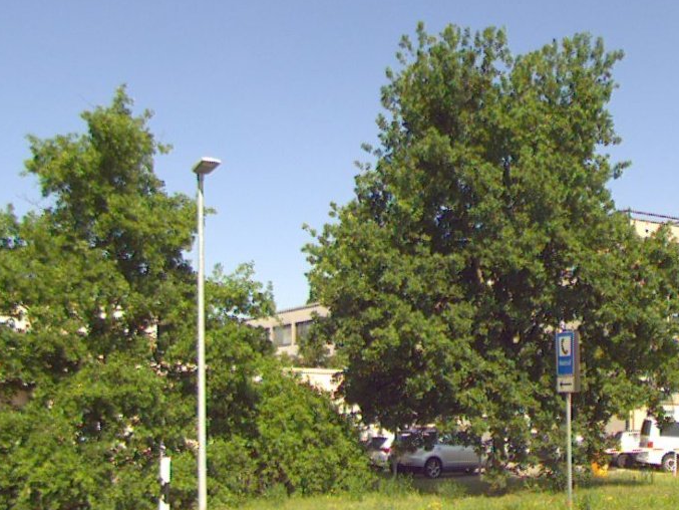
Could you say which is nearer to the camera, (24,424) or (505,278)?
(24,424)

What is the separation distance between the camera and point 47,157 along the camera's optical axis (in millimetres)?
20521

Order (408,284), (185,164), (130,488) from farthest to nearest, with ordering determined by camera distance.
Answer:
(408,284), (130,488), (185,164)

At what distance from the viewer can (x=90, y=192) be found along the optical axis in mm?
21651

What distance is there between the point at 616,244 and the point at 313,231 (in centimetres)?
753

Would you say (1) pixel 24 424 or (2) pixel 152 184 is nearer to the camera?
(1) pixel 24 424

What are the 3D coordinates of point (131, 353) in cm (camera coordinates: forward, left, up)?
(2077, 430, -200)

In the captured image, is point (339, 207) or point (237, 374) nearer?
point (237, 374)

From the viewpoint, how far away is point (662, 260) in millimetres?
22781

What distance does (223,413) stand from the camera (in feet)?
70.1

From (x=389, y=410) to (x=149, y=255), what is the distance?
6359 mm

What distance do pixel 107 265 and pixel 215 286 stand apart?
276 centimetres

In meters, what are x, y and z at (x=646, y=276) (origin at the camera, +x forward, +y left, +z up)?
(21.33, -6.70, -0.43)

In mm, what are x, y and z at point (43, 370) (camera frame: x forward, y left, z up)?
(20108, 5937, -2250)

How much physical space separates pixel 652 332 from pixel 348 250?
280 inches

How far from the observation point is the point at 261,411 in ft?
71.2

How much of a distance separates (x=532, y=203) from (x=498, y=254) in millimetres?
1279

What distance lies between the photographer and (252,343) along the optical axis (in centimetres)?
2390

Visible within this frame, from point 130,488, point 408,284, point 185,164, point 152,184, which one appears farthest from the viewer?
point 152,184

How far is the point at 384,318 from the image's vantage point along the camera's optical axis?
849 inches

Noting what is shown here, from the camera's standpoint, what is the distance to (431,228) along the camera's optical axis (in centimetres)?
2334

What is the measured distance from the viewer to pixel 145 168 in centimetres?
2298

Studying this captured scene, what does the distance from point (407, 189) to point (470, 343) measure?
3781mm
